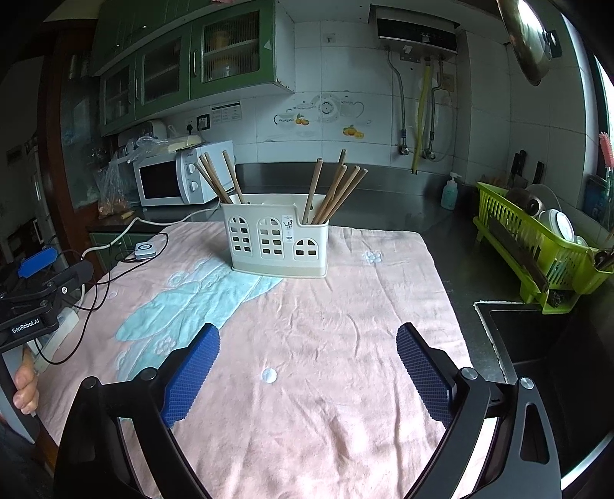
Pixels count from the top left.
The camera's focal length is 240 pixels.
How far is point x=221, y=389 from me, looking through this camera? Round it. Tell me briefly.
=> I'd estimate 25 centimetres.
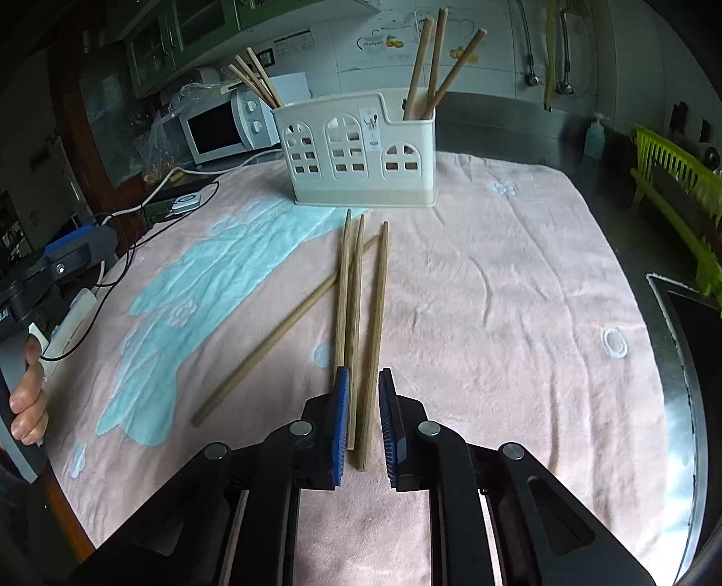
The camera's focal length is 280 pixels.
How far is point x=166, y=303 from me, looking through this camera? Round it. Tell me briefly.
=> I'd estimate 27 centimetres.
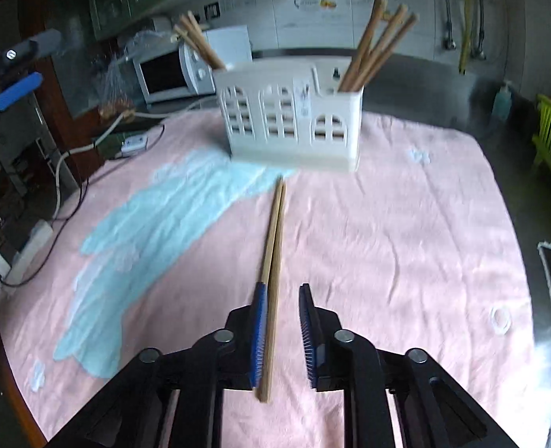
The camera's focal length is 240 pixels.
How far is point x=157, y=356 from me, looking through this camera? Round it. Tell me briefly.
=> I'd estimate 6 centimetres.
